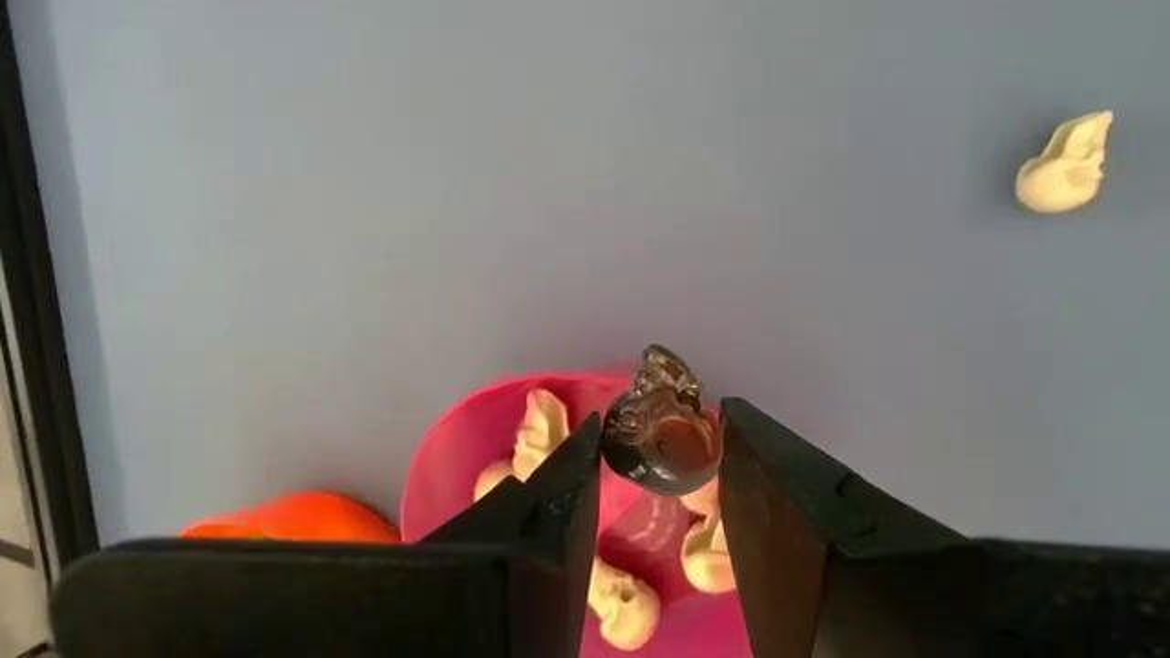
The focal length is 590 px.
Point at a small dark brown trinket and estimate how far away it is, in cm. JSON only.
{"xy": [662, 424], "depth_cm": 10.3}
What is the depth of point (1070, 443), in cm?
16.1
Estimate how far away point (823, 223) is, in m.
0.169
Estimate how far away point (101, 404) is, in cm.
29.5
